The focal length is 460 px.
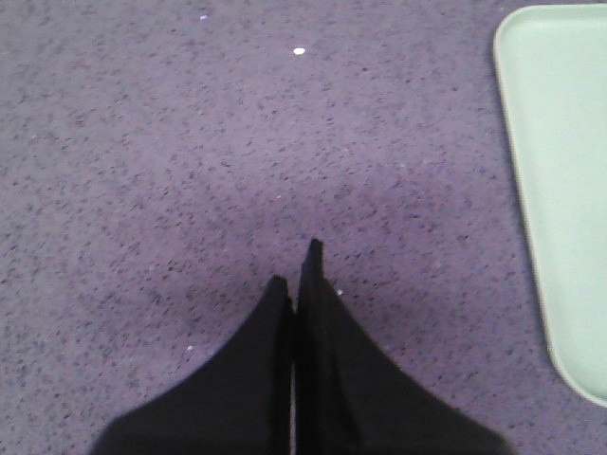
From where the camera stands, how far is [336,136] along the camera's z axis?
317mm

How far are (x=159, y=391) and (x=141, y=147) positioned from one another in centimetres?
15.7

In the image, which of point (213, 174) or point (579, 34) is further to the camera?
point (579, 34)

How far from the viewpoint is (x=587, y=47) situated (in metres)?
0.331

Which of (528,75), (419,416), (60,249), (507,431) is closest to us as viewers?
(419,416)

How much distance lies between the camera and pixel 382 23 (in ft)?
1.123

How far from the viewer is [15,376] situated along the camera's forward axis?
27.7 centimetres

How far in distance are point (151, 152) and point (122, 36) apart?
0.095 meters

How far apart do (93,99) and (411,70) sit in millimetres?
224

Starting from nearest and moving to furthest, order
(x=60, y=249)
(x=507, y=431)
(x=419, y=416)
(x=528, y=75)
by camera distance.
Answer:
1. (x=419, y=416)
2. (x=507, y=431)
3. (x=60, y=249)
4. (x=528, y=75)

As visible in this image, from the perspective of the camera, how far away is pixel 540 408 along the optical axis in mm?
269

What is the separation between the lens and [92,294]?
290 millimetres

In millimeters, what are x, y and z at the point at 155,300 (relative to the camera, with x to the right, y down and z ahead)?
(-92, 58, 288)

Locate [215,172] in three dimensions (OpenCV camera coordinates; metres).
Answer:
(-0.059, -0.023, 0.311)

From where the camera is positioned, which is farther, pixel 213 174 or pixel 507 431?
pixel 213 174

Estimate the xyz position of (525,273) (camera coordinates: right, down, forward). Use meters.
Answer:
(0.137, 0.042, 0.290)

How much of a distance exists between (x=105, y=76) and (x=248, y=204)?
0.141 m

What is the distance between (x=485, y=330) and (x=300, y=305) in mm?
202

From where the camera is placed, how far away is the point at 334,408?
67 mm

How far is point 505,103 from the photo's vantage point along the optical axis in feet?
1.017

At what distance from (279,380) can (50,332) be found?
260 mm

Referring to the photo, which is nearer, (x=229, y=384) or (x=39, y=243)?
(x=229, y=384)

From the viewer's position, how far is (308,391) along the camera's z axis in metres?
0.087
